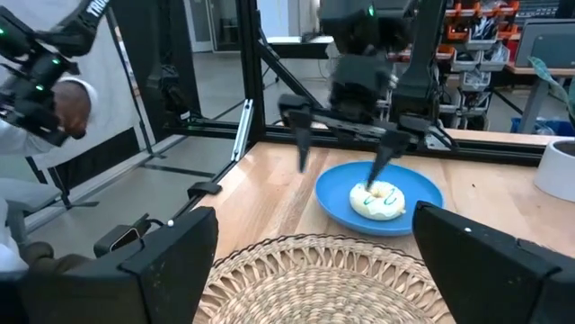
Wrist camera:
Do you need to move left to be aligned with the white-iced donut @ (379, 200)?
no
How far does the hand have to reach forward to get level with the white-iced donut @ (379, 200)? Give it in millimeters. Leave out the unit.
281
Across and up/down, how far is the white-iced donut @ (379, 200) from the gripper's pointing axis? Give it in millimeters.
120 right, 142 down
